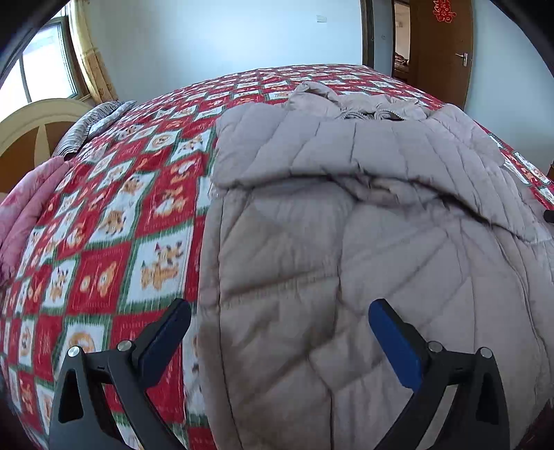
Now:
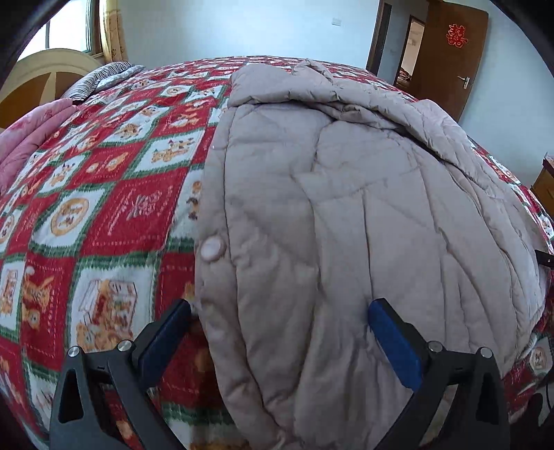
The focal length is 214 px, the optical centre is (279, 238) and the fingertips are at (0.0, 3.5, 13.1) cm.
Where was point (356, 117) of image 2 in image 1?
[390, 202]
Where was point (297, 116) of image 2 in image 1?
[306, 206]
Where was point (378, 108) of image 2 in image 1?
[420, 179]
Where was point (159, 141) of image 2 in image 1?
[145, 245]
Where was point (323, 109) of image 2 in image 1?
[341, 182]
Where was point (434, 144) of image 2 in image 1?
[484, 208]
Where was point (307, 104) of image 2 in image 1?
[317, 176]
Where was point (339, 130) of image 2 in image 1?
[367, 226]
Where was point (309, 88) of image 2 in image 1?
[317, 158]
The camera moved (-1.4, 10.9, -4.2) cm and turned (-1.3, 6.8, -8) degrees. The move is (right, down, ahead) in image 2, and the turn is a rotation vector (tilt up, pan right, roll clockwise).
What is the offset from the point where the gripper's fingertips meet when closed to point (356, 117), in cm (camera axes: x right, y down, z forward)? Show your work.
Match in image 1: (390, 202)
Lens distortion: too large to triangulate
Estimated depth: about 19.5 cm
Right of the camera: about 8.4 cm
Down from the camera: about -13.2 cm
Offset = (right, down, depth) - fingertips = (8.4, -13.2, 19.5) - (0.0, 3.5, 13.1) = (8.4, -16.7, 6.4) cm
Would closing now pinch that exact spot? no
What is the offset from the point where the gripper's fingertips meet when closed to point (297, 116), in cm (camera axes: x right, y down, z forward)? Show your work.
Match in image 1: (306, 206)
Lens distortion: too large to triangulate
Estimated depth: about 20.2 cm
Right of the camera: about 2.0 cm
Down from the camera: about -13.1 cm
Offset = (right, down, depth) - fingertips = (2.0, -13.1, 20.2) - (0.0, 3.5, 13.1) = (2.0, -16.6, 7.1) cm
Would closing now pinch that exact spot? no
